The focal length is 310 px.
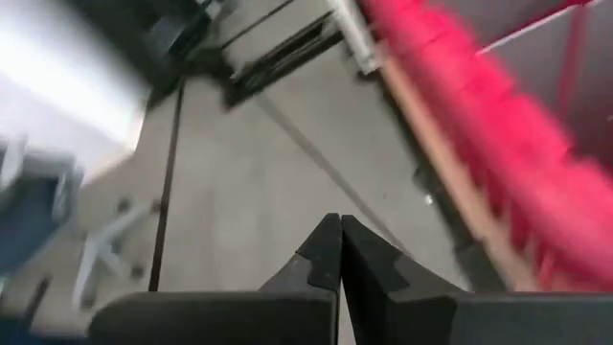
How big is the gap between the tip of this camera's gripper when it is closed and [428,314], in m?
0.07

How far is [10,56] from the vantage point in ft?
5.78

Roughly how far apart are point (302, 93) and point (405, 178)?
85.3cm

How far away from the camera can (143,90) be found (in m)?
2.51

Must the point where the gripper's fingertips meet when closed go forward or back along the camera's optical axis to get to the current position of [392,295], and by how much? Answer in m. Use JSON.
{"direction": "back", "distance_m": 0.052}

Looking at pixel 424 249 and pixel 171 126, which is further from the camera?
pixel 171 126

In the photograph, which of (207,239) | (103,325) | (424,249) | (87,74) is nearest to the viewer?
(103,325)

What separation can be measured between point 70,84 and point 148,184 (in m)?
0.84

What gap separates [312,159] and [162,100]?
183.3cm

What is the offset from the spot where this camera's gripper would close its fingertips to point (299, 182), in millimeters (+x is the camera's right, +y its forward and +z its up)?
(-68, 1324, -26)

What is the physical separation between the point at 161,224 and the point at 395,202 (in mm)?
1336

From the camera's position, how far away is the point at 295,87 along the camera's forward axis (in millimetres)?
1832

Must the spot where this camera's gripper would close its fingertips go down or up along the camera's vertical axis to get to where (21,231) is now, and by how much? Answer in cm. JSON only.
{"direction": "down", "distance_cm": 23.4}

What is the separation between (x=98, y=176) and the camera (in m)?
2.49

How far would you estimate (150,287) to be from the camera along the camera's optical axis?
1546 mm

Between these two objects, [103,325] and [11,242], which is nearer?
[103,325]

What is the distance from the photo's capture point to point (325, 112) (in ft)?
5.25

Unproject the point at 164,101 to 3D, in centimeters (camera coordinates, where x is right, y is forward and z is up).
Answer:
(-125.2, 260.9, 60.8)

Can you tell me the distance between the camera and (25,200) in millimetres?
1415

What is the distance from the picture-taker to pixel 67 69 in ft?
6.66

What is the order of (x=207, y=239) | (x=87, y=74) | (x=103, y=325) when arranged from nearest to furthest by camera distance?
(x=103, y=325)
(x=207, y=239)
(x=87, y=74)

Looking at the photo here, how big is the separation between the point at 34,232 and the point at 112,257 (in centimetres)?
43.5

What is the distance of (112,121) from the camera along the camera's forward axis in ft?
7.55

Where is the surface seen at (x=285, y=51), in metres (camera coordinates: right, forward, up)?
(-0.045, 0.540, 0.213)

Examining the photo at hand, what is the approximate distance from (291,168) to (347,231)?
141.9cm

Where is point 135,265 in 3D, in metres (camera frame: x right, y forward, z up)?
(-0.966, 1.681, -0.510)

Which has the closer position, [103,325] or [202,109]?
[103,325]
